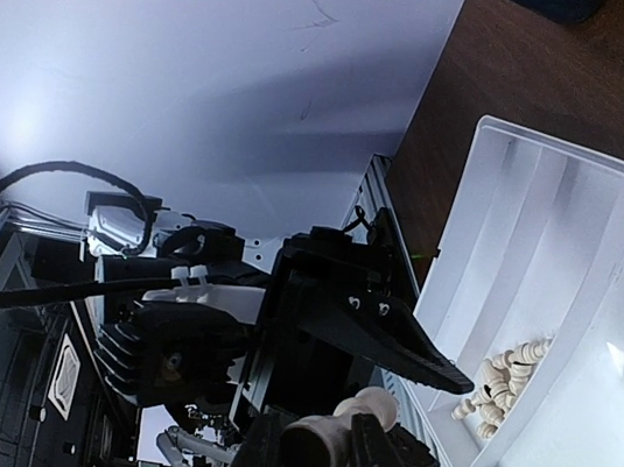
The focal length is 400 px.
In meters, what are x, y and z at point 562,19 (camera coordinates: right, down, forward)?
(0.207, -0.174, 0.246)

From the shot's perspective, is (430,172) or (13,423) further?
(13,423)

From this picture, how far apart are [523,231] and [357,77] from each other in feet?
1.251

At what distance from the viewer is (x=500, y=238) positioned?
333 millimetres

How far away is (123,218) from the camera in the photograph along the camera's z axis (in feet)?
1.394

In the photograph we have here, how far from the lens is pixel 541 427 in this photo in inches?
9.46

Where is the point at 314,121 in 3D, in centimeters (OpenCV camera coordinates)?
(0.4, -17.8, 61.5)

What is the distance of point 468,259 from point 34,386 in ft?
16.095

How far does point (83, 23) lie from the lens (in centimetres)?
45.2

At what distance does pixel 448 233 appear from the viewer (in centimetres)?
35.9

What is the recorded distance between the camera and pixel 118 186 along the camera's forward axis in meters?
0.672

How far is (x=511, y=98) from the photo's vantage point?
0.336 metres

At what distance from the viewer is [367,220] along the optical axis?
0.658 m

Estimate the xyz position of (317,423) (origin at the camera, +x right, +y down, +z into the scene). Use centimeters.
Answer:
(0.1, 4.6, 8.9)

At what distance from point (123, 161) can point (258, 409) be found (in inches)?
23.38

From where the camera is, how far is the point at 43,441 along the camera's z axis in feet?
11.097

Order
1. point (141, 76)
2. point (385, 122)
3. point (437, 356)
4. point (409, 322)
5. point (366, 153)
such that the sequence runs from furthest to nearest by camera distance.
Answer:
point (366, 153) > point (385, 122) > point (141, 76) > point (409, 322) > point (437, 356)

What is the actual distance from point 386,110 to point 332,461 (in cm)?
59.2

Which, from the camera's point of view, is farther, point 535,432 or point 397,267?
point 397,267

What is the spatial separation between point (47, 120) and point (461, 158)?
2.119ft

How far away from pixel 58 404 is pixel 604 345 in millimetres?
5051

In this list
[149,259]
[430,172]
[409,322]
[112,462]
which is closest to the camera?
[409,322]
